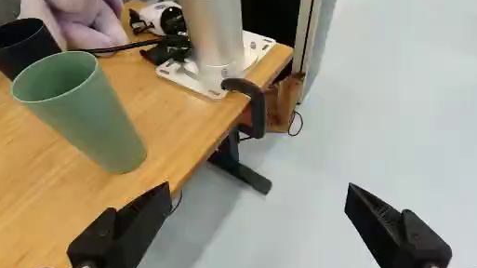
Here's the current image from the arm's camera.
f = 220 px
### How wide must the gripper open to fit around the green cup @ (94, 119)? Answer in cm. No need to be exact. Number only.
8

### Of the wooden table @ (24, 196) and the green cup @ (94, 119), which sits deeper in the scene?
wooden table

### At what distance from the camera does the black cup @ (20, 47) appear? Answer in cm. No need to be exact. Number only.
29

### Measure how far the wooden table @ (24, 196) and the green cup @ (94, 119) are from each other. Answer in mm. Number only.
209

